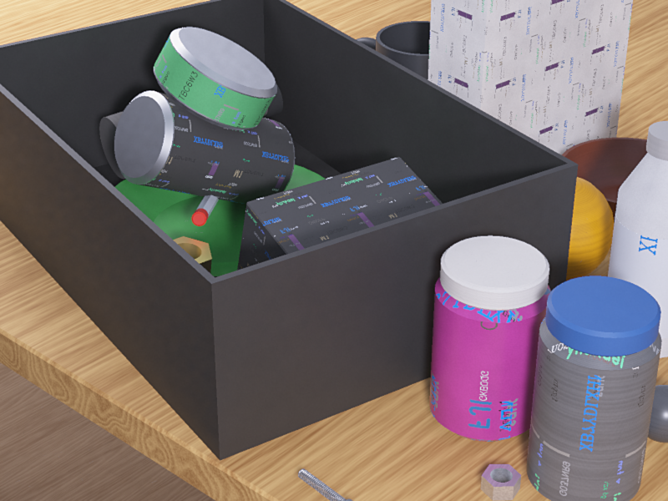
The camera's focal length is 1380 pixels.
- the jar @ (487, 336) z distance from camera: 77cm.
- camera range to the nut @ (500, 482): 78cm.
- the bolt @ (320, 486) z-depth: 77cm.
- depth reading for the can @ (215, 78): 94cm.
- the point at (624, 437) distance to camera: 73cm.
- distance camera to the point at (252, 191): 101cm.
